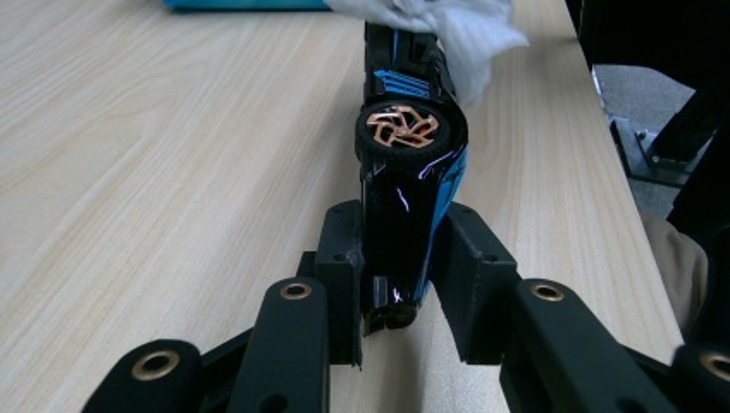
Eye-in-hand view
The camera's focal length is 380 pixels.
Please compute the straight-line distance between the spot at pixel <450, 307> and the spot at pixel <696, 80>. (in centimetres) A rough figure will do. 138 centimetres
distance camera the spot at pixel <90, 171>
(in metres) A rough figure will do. 0.16 metres
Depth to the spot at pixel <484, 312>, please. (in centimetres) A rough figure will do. 7 centimetres
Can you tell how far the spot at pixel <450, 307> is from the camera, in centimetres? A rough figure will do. 8 centimetres
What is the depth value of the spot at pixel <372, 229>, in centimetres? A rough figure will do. 8 centimetres
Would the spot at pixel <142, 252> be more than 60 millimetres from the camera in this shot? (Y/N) Y
